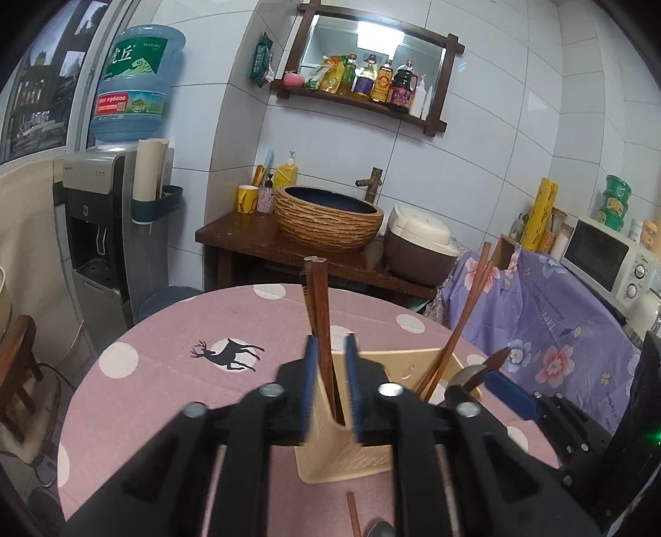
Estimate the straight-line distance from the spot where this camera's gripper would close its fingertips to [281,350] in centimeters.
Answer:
27.8

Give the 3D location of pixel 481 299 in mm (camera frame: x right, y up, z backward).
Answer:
(480, -70, -708)

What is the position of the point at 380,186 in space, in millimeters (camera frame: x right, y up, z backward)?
(218, 405, -1063)

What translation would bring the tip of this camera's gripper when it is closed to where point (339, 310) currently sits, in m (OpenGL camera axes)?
(0.018, -0.035, -0.393)

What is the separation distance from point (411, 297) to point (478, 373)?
2.132 ft

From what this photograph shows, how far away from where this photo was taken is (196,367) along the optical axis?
12.03 inches

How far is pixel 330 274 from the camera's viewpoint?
741 millimetres

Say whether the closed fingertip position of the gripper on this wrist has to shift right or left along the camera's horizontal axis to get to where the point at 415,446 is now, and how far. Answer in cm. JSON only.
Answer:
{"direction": "right", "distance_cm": 2.1}

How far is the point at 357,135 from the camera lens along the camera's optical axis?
3.173 ft

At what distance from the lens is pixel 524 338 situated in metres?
0.762

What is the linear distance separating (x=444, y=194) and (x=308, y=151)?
64.9cm

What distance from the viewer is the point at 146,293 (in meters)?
0.730

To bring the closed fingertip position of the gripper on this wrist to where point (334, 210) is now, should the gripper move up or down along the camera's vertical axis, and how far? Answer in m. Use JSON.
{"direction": "up", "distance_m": 0.224}

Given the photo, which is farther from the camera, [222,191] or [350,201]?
[350,201]

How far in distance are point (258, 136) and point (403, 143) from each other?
64.2 cm

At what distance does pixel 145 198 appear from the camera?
515 mm

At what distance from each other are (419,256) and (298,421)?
676mm

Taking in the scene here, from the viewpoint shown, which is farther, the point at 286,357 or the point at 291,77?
the point at 291,77

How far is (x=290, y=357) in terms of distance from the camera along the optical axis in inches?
14.89

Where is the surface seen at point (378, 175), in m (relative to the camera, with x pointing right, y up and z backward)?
(0.193, 0.414, -0.966)

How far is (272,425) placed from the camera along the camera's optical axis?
0.205ft

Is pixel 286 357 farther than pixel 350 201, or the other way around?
pixel 350 201

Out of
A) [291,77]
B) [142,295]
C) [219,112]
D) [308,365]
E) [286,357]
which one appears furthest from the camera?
[291,77]

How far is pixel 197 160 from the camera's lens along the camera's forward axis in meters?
0.670

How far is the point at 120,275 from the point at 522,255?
1.542 metres

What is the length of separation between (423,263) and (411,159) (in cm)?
57.8

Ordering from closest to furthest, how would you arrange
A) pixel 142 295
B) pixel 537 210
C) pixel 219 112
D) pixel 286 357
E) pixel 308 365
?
pixel 308 365, pixel 286 357, pixel 219 112, pixel 142 295, pixel 537 210
